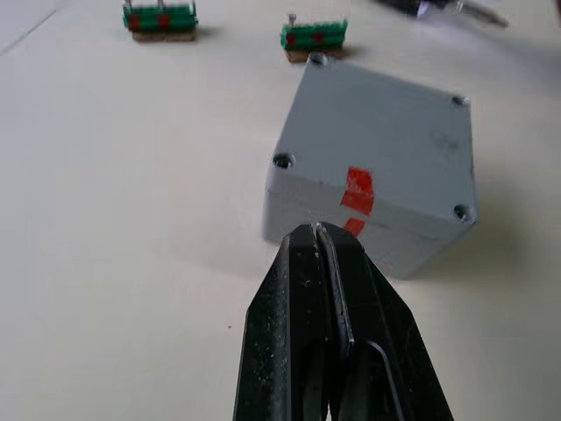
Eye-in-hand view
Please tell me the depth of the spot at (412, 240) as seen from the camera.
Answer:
That's 0.137 m.
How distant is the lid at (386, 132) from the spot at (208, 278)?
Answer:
The distance is about 0.100 m.
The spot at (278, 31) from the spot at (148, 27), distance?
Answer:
Close to 0.094 m.
